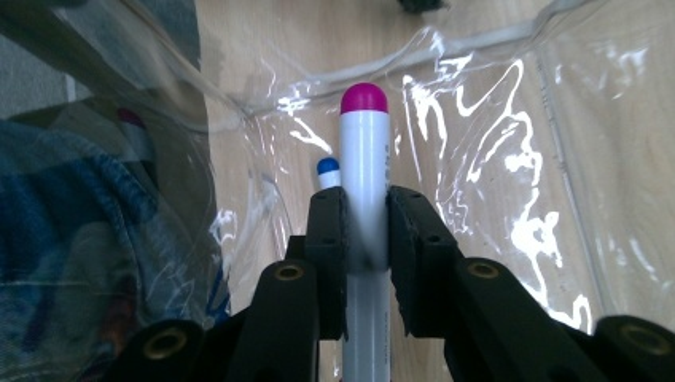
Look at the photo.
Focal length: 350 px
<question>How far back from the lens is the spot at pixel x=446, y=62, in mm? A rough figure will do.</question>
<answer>~224 millimetres</answer>
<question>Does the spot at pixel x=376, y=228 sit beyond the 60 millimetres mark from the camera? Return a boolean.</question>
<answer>true</answer>
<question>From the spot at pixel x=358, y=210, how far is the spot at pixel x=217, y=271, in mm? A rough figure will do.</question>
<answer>~154 millimetres</answer>
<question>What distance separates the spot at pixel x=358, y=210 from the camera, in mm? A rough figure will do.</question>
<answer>~119 millimetres</answer>
